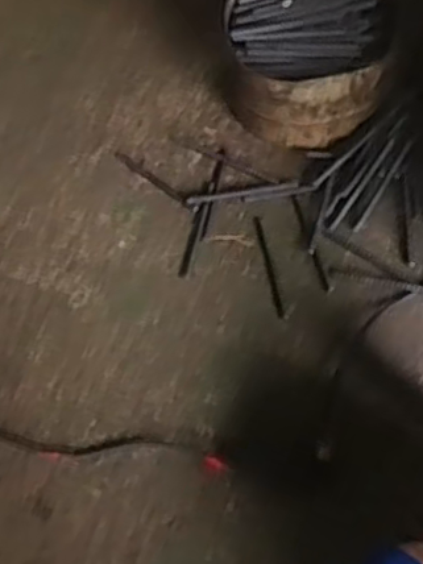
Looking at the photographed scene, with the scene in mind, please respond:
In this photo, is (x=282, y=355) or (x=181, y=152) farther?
(x=181, y=152)

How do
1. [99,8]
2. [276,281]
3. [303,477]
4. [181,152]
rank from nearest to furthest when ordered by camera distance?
[303,477], [276,281], [181,152], [99,8]

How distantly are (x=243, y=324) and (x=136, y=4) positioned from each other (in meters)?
0.834

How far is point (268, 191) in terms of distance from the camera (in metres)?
1.325

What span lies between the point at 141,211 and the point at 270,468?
1.581 feet

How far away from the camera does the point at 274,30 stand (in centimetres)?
128.4

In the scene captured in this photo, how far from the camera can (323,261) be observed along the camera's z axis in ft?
4.090

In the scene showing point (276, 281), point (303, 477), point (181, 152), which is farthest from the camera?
point (181, 152)

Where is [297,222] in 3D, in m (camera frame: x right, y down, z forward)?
(0.140, -0.098, 1.286)

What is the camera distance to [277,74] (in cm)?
125.2

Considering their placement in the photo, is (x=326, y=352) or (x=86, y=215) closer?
(x=326, y=352)

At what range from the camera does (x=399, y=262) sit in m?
1.231

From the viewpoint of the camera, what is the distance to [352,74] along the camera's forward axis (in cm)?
122.8

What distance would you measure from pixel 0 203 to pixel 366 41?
26.26 inches

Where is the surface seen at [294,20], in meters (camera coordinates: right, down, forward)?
(0.136, -0.429, 1.286)

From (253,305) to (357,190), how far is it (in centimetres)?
26.3

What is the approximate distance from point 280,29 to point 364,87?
0.171 m

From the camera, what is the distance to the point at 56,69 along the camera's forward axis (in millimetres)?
1539

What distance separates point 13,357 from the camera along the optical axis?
1209 millimetres

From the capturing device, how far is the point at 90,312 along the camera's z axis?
48.83 inches

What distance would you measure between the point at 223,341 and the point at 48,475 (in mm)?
310

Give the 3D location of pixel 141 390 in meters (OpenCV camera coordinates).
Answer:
(-0.101, 0.158, 1.172)
